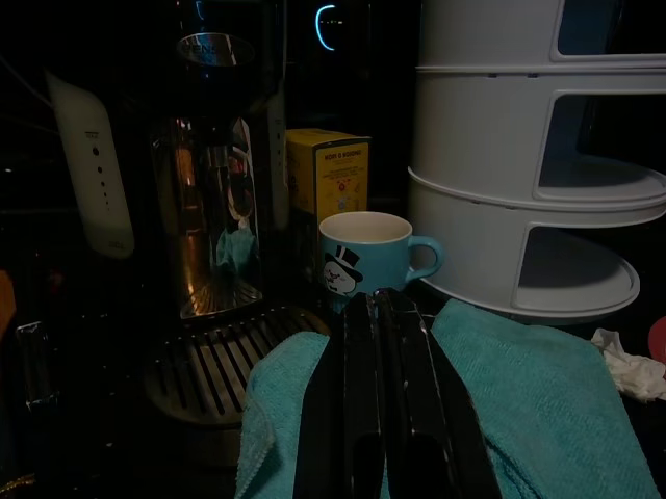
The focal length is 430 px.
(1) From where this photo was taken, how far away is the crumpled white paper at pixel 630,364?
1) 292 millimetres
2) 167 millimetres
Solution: 1
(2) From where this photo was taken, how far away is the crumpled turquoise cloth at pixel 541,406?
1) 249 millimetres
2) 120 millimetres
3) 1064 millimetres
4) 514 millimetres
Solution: 1
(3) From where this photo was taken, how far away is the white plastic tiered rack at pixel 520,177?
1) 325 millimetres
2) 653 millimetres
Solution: 1
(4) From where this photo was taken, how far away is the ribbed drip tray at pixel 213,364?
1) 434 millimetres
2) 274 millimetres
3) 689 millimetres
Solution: 2
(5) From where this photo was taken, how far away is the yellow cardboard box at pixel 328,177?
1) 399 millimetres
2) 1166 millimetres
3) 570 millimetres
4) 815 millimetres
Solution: 1
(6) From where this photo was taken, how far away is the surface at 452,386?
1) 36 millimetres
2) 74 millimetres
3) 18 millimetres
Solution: 2
